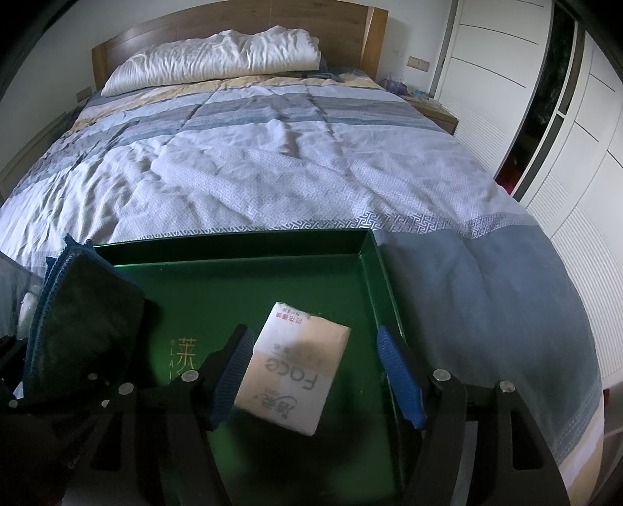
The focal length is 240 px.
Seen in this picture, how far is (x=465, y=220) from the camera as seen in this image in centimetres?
27.9

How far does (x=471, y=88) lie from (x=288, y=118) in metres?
1.337

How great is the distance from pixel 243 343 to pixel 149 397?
0.047 metres

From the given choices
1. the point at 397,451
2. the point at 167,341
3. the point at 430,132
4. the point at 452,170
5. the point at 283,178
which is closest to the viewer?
the point at 397,451

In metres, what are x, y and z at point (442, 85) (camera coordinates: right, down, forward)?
(0.872, -1.245, 1.143)

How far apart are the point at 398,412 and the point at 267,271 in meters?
0.150

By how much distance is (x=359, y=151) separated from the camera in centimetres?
35.4

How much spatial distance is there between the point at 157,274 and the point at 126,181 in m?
0.222

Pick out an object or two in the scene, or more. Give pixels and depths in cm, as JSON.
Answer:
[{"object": "green tray", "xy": [381, 273], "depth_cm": 17.8}]

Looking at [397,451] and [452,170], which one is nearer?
[397,451]

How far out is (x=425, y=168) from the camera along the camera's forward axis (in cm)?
34.1

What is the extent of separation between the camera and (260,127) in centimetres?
39.7

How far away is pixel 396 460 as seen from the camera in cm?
11.9

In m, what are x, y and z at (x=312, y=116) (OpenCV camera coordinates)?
(-0.007, -0.319, 0.449)

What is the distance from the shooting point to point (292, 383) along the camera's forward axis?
126 millimetres

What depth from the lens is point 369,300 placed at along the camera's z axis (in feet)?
0.635

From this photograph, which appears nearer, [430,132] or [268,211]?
[268,211]

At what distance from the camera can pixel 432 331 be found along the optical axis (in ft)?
0.569
